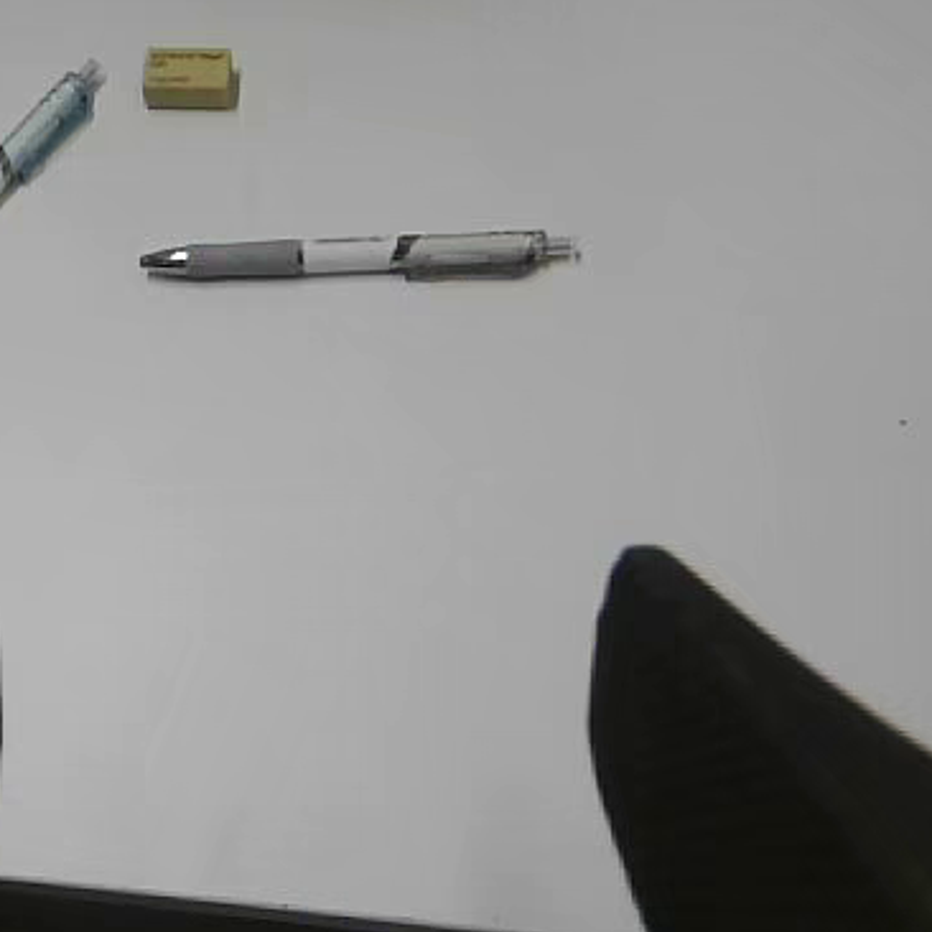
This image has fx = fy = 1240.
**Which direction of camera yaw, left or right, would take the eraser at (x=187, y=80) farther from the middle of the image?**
Right

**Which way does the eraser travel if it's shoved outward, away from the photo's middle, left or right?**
Left

